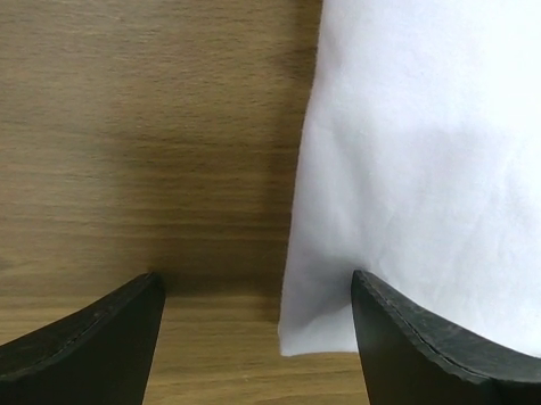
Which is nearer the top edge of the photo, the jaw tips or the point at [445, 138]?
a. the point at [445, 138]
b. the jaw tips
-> a.
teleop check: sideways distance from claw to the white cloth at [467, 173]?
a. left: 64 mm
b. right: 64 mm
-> b.
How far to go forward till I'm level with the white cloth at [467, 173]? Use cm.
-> 1.5 cm
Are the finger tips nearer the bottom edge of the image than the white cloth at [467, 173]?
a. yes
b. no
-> a.
